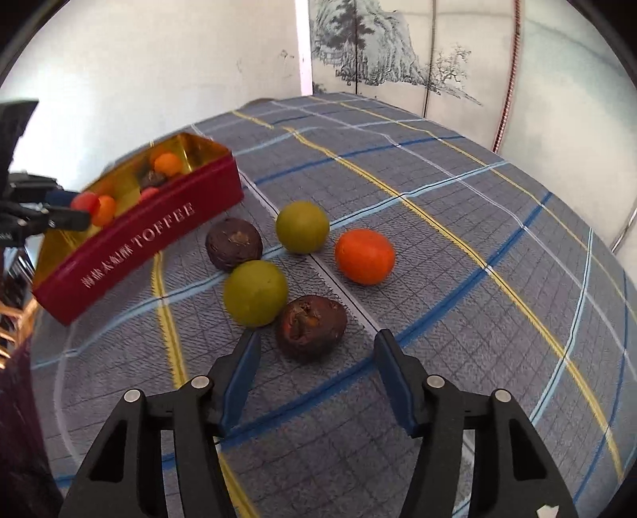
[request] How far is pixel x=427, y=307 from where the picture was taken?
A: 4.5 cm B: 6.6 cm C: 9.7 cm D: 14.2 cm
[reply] D
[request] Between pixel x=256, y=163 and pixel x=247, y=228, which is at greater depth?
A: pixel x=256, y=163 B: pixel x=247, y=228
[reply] A
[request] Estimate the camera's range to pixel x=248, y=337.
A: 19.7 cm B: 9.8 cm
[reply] B
